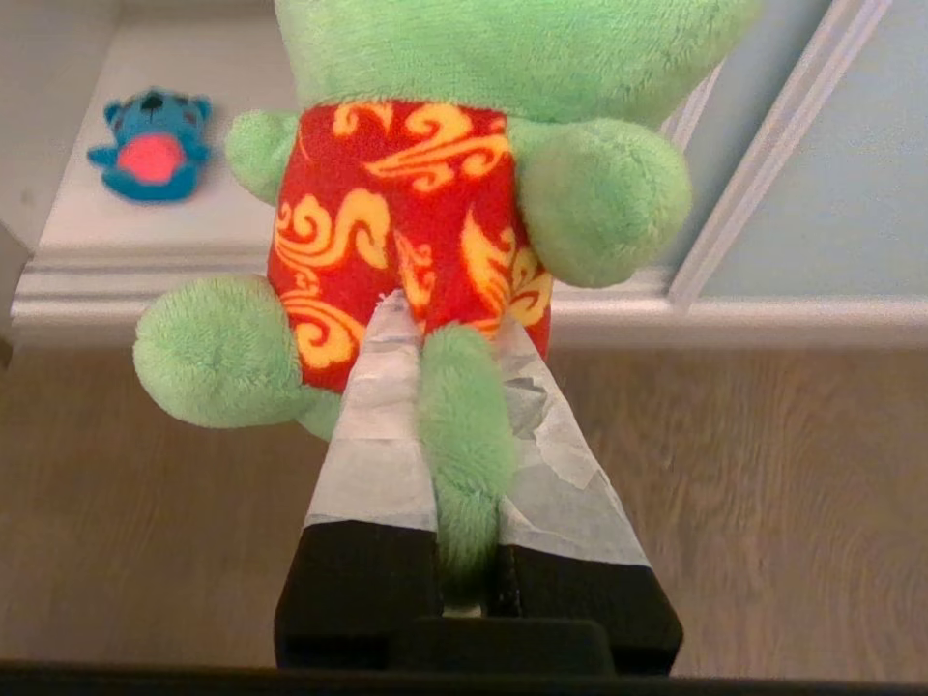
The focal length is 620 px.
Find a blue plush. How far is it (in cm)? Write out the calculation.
Position in the image: (153, 162)
Endpoints: (140, 201), (160, 90)
Size in the image = sqrt((160 - 140)^2 + (201 - 90)^2) = 113 px
Physical size ≈ 15.4 cm
Depth = focal length * physical size / size in the image = 620 * 15.4 / 113 = 84.5 cm
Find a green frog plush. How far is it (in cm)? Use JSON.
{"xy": [471, 177], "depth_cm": 13.0}
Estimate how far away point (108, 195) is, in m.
0.85
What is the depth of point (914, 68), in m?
0.42
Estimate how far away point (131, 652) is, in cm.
67.3
